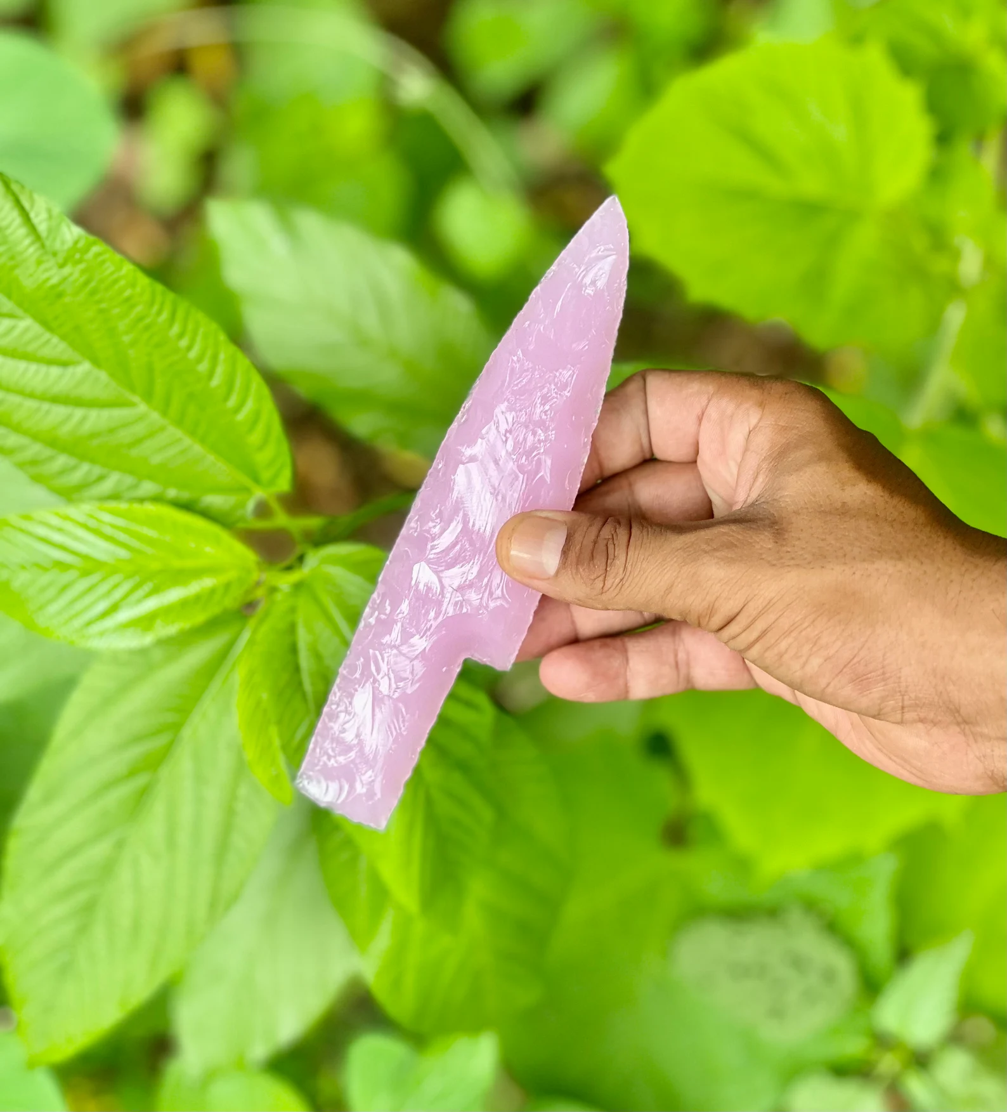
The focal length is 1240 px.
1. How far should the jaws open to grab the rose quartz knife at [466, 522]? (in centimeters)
approximately 3.8 cm
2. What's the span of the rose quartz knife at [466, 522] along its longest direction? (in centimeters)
approximately 16.8 cm
